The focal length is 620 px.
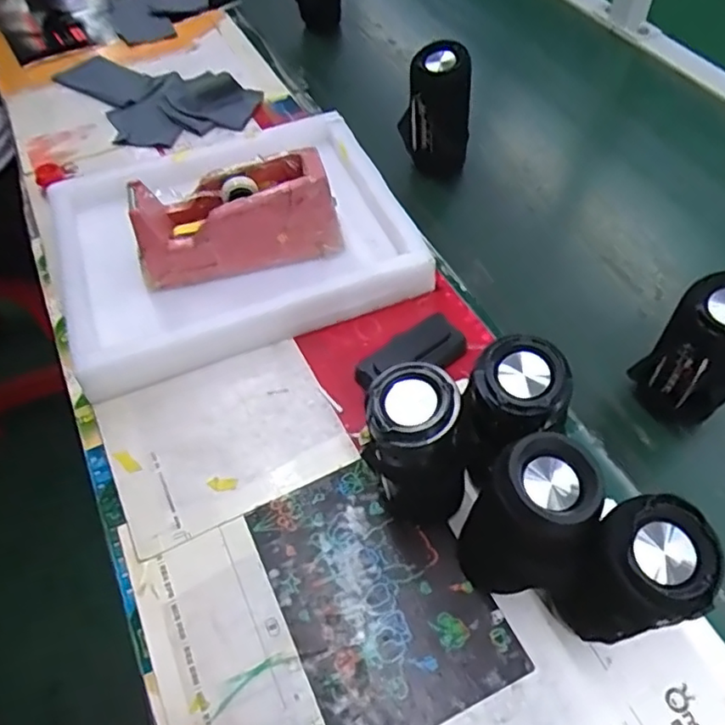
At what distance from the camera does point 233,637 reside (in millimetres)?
450

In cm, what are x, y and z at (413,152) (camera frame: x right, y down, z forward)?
(6.2, -25.4, 74.8)

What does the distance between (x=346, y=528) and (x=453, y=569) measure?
9.0 centimetres

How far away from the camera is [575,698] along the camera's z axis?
0.421m

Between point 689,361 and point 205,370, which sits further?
point 205,370

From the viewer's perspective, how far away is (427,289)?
24.73 inches

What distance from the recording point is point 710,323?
0.448m

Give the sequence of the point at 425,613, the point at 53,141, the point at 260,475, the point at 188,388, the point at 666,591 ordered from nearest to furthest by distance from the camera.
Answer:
the point at 666,591 < the point at 425,613 < the point at 260,475 < the point at 188,388 < the point at 53,141

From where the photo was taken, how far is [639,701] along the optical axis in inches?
16.43

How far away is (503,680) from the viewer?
1.406 feet

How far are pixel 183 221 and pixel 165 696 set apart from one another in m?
0.424

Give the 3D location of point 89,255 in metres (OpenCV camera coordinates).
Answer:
(-0.339, -0.132, 0.767)

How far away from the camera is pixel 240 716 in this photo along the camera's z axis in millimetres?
418

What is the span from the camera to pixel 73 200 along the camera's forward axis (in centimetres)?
71.6

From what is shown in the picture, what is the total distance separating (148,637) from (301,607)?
11.3 cm

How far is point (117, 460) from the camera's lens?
0.532m

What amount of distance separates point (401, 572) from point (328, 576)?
56mm

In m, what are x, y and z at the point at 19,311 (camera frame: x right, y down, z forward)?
(-0.715, -0.107, 1.290)

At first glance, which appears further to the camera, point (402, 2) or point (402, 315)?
point (402, 2)

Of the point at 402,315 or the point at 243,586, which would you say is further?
the point at 402,315

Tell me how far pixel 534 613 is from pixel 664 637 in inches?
3.52

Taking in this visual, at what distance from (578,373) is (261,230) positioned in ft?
1.110

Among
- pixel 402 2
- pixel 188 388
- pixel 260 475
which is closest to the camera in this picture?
pixel 260 475
